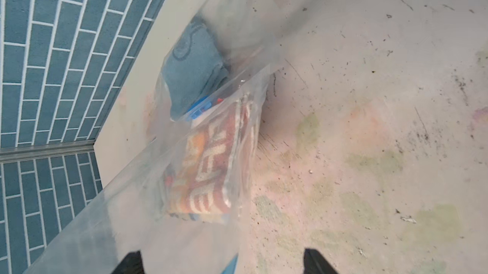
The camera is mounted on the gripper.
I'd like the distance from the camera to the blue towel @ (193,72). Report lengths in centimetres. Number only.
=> 44.3
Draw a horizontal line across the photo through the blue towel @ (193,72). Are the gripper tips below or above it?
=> below
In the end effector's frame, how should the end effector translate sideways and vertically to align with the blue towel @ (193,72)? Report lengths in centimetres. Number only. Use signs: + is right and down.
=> -4.2, 4.9
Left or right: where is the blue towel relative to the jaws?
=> left
